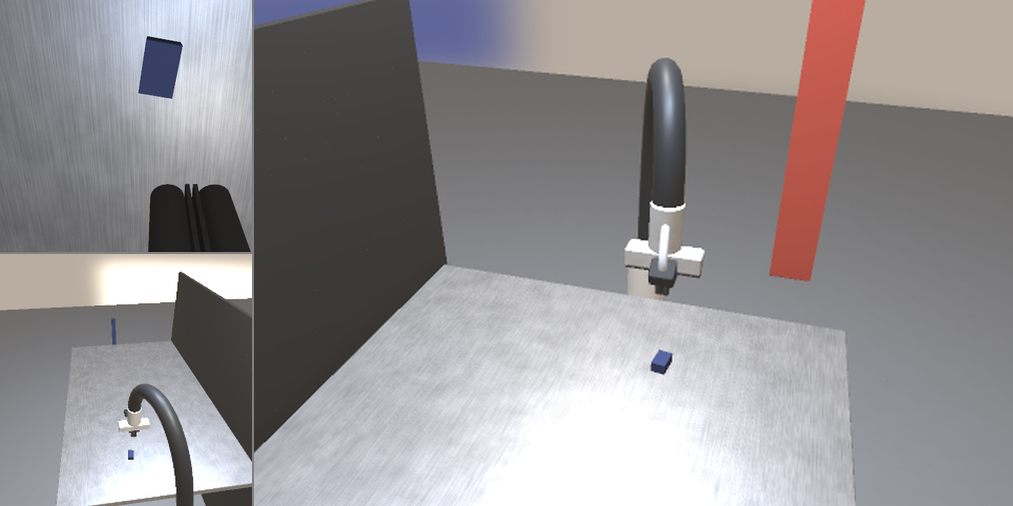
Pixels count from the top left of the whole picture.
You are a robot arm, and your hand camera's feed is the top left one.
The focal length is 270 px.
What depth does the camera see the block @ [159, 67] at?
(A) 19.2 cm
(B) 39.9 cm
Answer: A
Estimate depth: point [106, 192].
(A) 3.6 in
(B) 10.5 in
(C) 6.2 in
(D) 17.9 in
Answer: B
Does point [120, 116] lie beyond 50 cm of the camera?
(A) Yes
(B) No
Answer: B
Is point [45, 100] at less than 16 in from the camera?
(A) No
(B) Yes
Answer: B
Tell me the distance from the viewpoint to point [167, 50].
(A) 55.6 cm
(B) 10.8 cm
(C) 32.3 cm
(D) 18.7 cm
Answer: D
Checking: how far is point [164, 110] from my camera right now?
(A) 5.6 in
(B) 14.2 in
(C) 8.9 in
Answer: C
